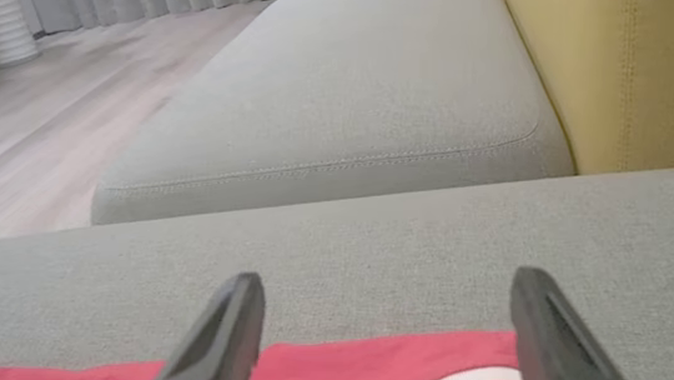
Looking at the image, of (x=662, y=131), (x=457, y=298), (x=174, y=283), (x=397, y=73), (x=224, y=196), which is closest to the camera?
(x=457, y=298)

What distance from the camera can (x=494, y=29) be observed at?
0.963 metres

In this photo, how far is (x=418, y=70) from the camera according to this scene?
799mm

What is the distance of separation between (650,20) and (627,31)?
0.072ft

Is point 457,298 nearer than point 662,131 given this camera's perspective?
Yes

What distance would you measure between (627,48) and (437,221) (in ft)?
0.842

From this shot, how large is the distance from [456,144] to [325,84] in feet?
0.714

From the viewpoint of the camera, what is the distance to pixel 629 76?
53.8 cm

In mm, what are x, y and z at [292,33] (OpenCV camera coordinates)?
(-76, -271, 1102)

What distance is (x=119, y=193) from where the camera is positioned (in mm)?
724

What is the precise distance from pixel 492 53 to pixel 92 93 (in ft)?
6.805

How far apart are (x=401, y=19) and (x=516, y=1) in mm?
240

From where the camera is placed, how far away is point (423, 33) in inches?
37.77

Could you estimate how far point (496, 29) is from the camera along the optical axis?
964 millimetres

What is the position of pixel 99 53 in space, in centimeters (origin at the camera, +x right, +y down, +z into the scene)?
(-121.8, -69.7, 330.6)

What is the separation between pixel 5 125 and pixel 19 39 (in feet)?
4.019

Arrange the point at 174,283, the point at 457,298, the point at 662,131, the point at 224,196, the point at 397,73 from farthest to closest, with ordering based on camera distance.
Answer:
the point at 397,73 → the point at 224,196 → the point at 662,131 → the point at 174,283 → the point at 457,298

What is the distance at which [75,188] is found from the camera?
167.0 cm

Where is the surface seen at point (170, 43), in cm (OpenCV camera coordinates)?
(-81.8, -71.9, 316.2)

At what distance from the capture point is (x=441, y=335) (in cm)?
28.2

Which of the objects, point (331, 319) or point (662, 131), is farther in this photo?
point (662, 131)

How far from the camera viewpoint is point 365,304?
0.345 m

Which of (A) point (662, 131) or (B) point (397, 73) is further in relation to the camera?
(B) point (397, 73)
